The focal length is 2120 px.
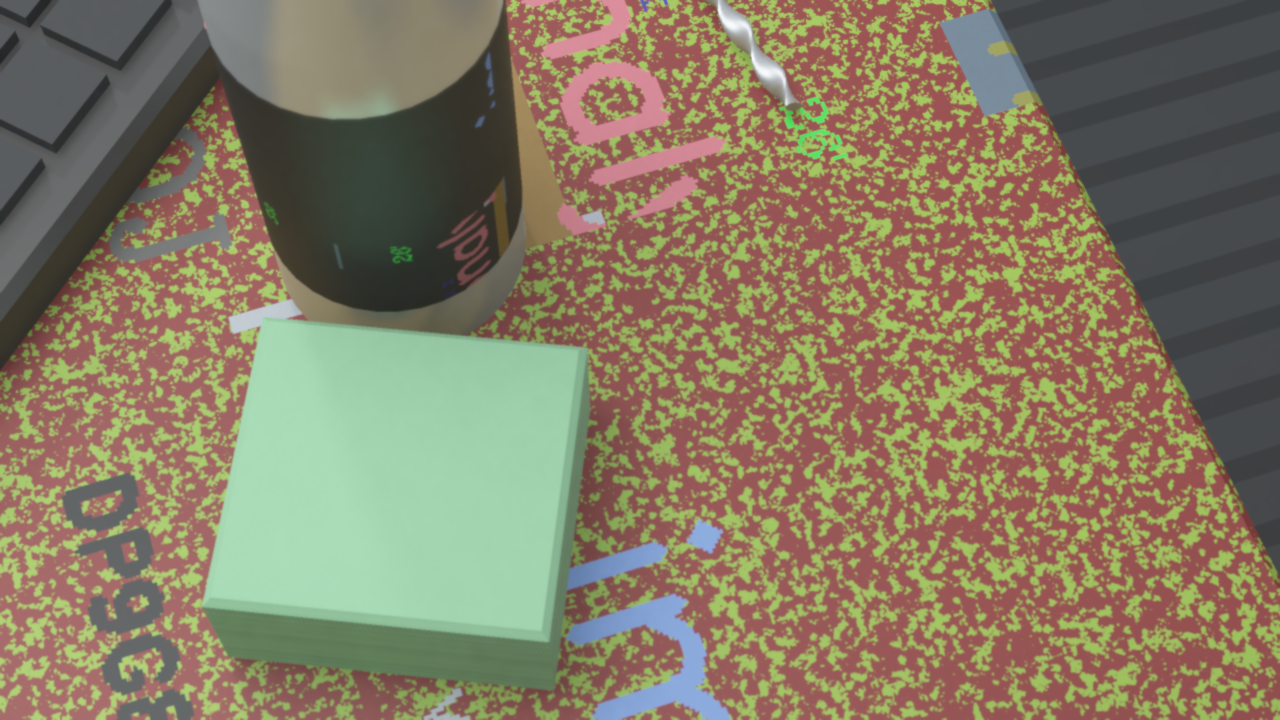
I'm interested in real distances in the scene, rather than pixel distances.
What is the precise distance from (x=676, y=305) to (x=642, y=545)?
0.145 ft

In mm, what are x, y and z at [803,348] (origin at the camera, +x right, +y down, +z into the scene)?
(28, -2, 358)

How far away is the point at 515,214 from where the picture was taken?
13.64 inches

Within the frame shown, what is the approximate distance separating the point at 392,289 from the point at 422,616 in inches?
2.21

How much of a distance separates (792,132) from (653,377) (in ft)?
0.179

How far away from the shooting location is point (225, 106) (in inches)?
14.92

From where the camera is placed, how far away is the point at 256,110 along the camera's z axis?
29.9cm

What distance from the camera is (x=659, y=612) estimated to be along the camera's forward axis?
1.104 feet

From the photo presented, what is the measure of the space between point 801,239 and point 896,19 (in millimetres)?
50

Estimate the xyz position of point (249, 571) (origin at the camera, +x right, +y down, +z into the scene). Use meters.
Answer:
(-0.057, 0.031, 0.313)

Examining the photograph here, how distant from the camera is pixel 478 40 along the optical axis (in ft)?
0.966

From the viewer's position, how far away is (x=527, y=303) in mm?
361

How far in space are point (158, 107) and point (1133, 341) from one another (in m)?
0.171

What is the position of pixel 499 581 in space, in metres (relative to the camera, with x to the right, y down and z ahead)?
(-0.021, 0.033, 0.312)

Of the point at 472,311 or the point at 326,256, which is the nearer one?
the point at 326,256

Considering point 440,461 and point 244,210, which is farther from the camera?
point 244,210

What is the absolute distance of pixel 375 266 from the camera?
33.0 centimetres

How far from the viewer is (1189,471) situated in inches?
13.69

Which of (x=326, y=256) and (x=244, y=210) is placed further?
(x=244, y=210)

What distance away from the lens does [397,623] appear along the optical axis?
1.017ft

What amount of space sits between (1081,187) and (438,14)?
0.457 feet
